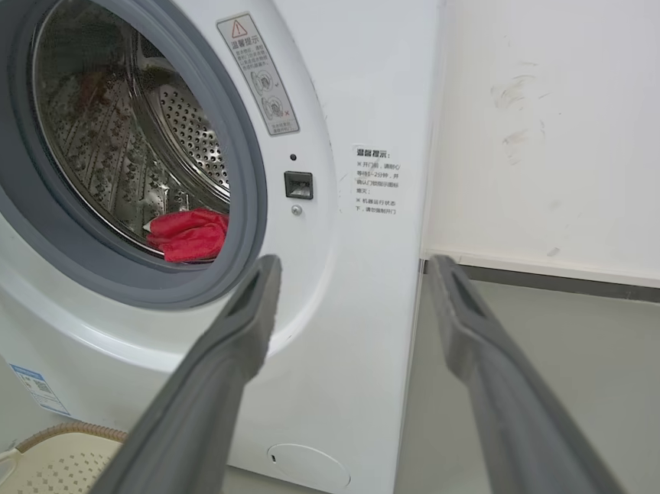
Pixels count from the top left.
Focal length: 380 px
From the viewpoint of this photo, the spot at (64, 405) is 62 cm away.
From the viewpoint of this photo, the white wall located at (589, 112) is 69 cm away.
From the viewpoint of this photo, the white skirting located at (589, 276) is 84 cm away.
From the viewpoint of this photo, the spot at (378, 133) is 24 cm away.
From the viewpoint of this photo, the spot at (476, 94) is 75 cm away.
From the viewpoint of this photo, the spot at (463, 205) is 88 cm away.
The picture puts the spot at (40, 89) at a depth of 45 cm.
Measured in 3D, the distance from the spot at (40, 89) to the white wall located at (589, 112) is 88 cm.
